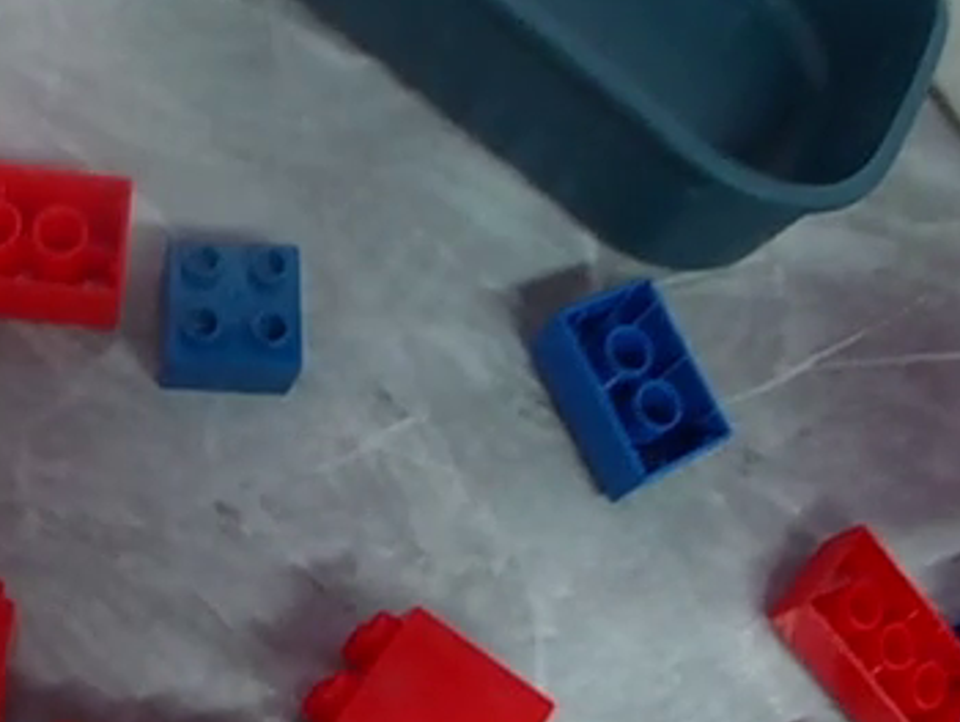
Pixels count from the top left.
Query: If a laser pointer held at the flipped blue brick at column 626, row 388 put its dot on the square blue brick at column 231, row 314, in which direction across the image was it shining, right or left?
Result: left
Query: If sunlight bounced off a mirror at the square blue brick at column 231, row 314 and landed on the flipped blue brick at column 626, row 388, which way in the frame would the reflected light travel, right or left?
Result: right
